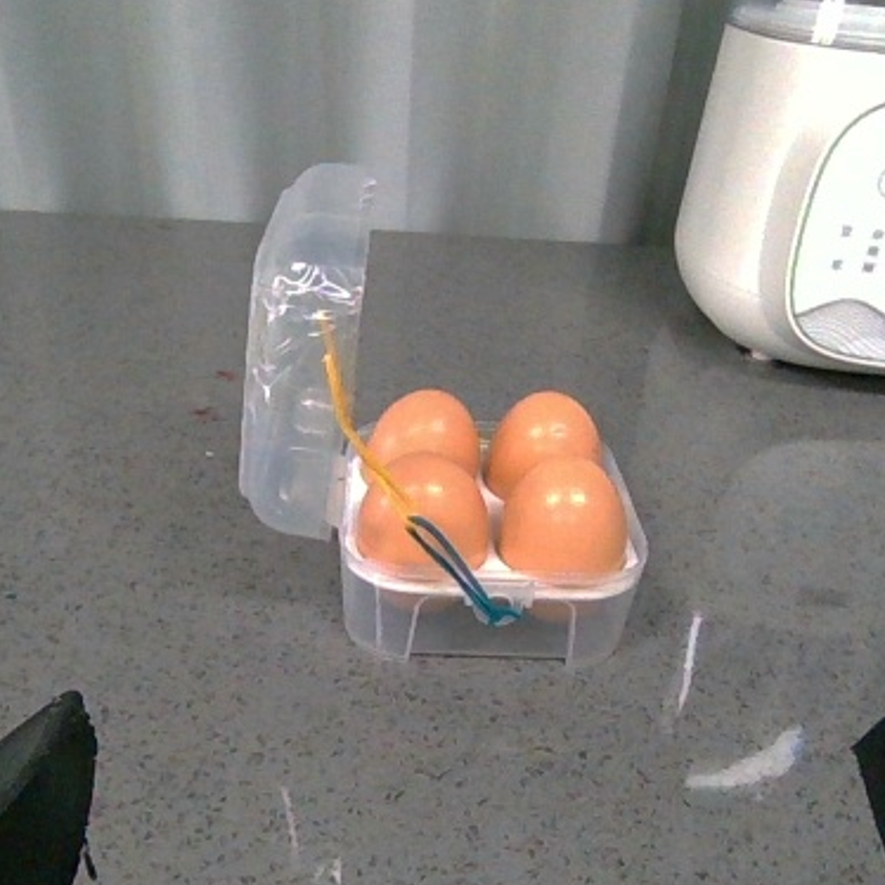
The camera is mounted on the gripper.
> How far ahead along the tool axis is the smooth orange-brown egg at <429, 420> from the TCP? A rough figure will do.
Approximately 9 inches.
